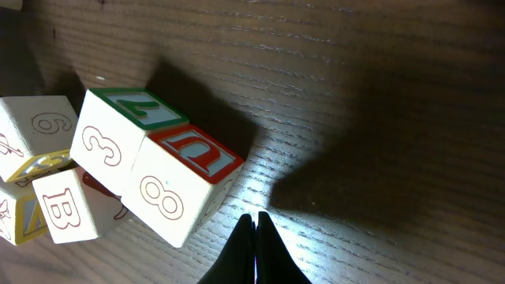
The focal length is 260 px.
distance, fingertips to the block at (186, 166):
36 mm
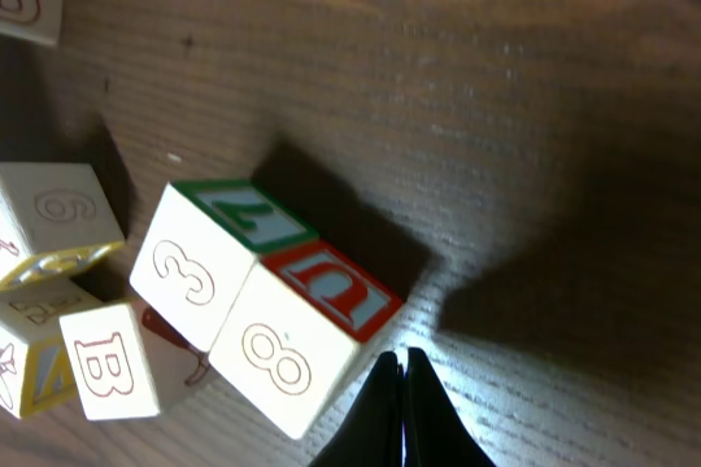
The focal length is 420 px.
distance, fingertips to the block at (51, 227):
115 mm
